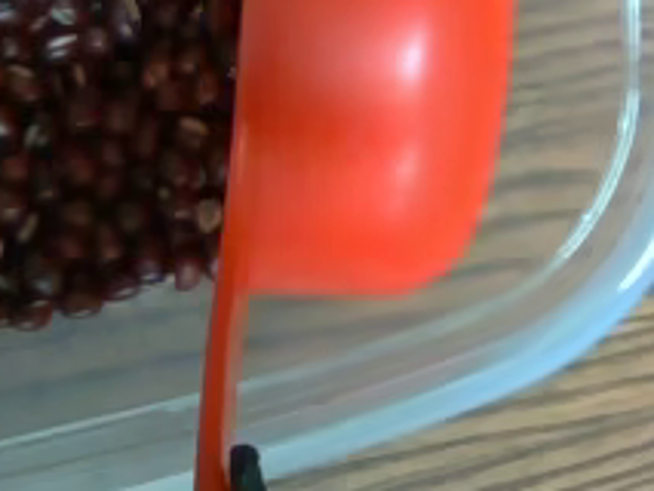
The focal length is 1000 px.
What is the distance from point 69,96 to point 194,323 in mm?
61

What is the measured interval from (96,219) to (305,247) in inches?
1.74

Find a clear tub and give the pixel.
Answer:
(4, 99)

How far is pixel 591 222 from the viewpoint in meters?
0.23

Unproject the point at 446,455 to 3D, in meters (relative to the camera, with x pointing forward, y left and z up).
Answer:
(0.228, -0.026, -0.047)

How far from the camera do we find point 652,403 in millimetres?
246

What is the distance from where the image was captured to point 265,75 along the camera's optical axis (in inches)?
4.63

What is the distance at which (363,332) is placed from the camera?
0.698 feet

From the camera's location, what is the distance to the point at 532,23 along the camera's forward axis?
208mm

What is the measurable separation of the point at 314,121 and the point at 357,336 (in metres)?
0.10

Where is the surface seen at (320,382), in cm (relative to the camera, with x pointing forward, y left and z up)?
(21.2, 0.2, -2.9)

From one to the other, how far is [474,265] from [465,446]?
4.3cm

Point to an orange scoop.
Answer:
(360, 56)

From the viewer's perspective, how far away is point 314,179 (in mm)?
120

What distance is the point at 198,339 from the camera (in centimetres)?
19.8

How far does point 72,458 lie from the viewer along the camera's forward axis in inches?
7.69
